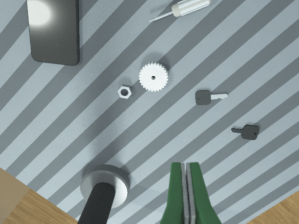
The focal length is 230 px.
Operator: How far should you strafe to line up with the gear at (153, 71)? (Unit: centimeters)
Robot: Best guess: 3.2cm to the left.
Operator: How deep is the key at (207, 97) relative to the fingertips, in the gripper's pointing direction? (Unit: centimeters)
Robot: 25.2cm along the approach axis.
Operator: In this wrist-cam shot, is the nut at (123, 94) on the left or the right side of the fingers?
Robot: I'm going with left.
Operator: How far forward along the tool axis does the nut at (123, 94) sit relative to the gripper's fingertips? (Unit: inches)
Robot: 9.9in along the approach axis.
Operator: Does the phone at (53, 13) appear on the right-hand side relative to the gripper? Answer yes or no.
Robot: No
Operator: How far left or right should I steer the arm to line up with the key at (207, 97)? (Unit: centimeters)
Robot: Should be 5.4cm to the right.
